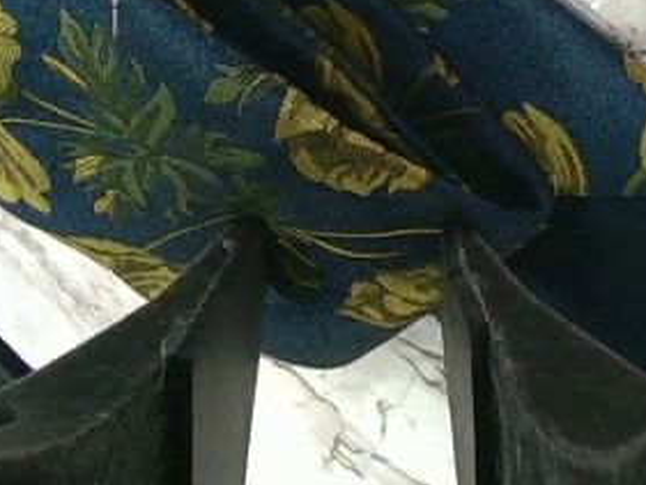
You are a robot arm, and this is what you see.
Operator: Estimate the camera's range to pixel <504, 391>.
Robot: 80 mm
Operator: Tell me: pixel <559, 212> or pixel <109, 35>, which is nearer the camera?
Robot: Pixel <109, 35>
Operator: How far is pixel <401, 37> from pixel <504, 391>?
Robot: 86 mm
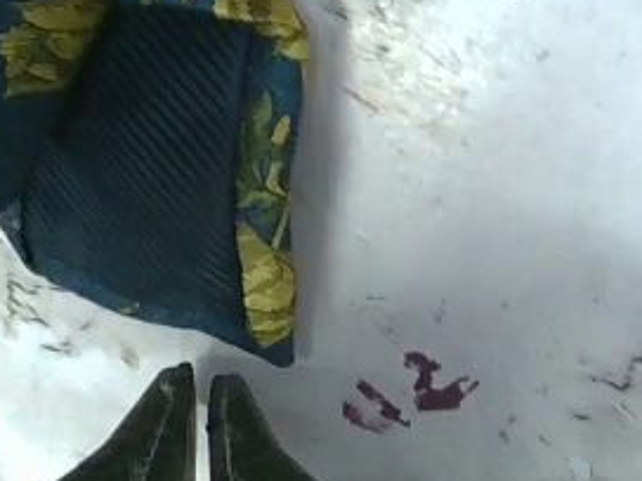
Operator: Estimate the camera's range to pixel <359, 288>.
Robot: 133 mm
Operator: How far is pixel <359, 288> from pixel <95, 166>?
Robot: 41 mm
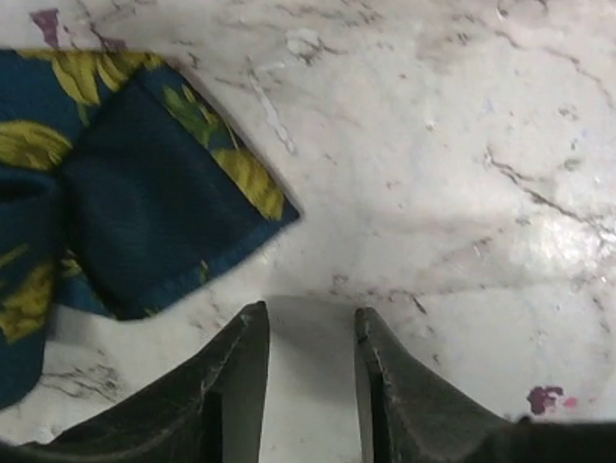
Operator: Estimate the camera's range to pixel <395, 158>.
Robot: 137 mm
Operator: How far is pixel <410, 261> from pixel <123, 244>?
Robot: 72 mm
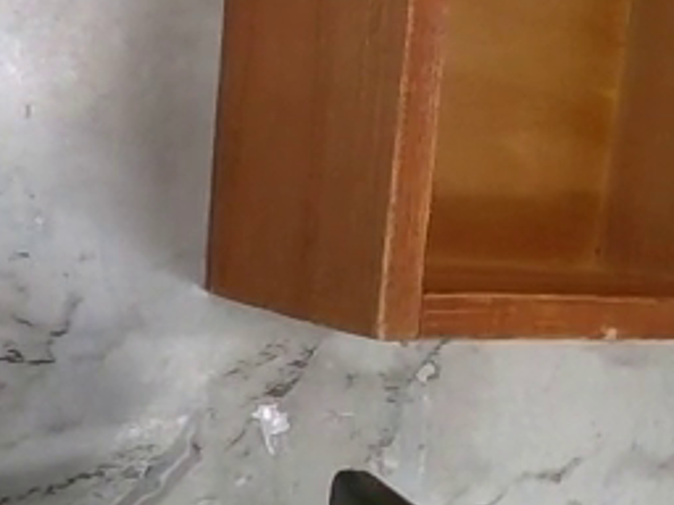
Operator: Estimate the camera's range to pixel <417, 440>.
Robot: 207 mm
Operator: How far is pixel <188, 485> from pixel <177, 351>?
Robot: 24 mm
